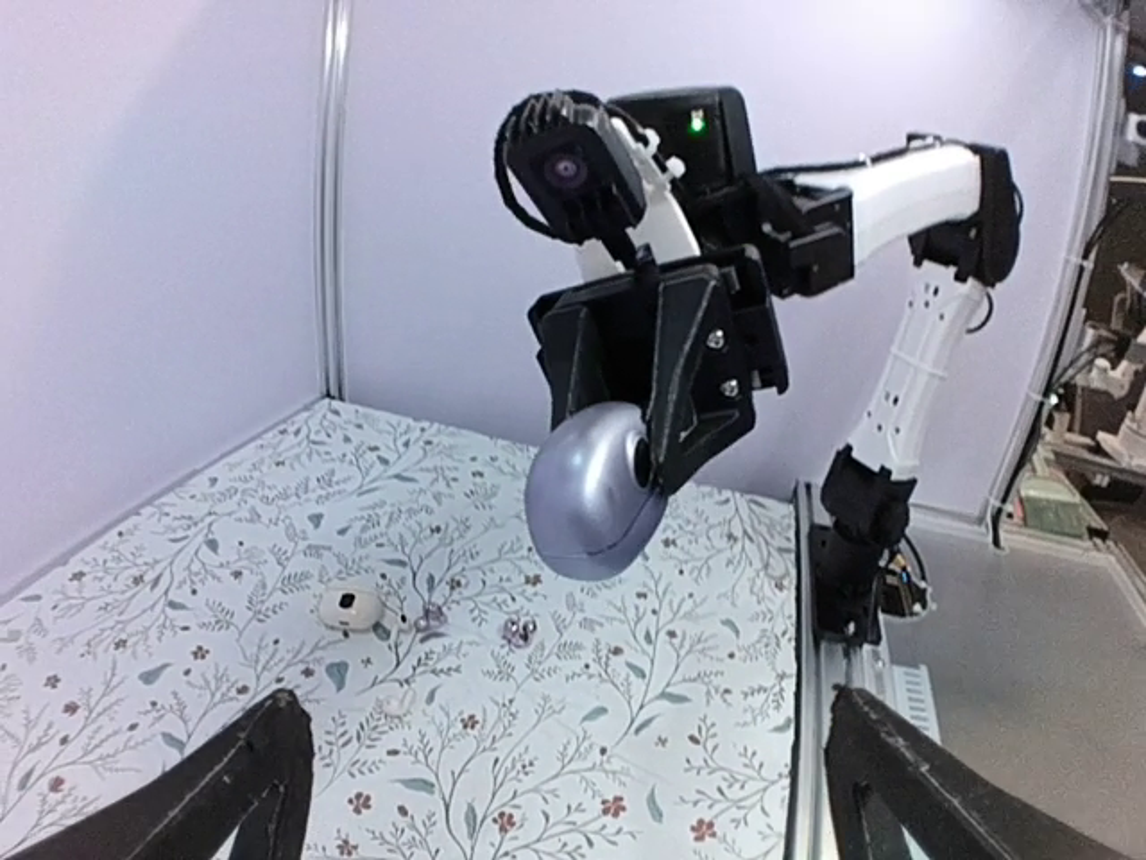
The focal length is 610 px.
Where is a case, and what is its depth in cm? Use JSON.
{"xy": [591, 493], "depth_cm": 15.7}
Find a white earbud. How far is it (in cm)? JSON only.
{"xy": [353, 611], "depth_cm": 47.4}
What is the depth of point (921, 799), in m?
0.061
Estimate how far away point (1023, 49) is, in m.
0.484
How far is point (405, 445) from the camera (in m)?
0.793
